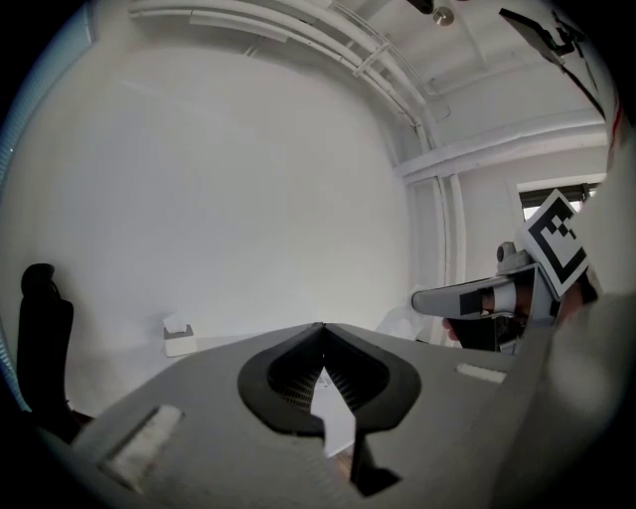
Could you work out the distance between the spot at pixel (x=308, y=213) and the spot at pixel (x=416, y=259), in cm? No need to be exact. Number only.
140
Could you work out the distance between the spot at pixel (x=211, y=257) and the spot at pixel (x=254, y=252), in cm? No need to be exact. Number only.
19
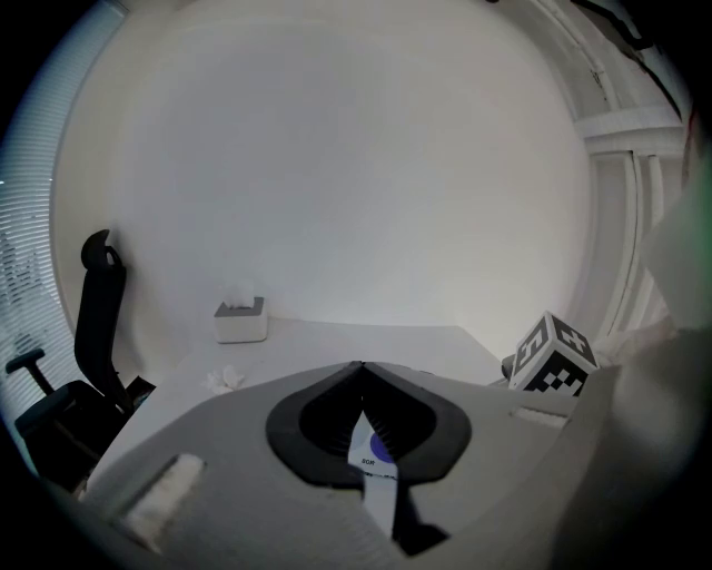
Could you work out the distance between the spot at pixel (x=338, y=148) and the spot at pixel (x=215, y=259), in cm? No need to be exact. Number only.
46
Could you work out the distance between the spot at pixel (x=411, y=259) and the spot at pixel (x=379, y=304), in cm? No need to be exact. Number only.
16
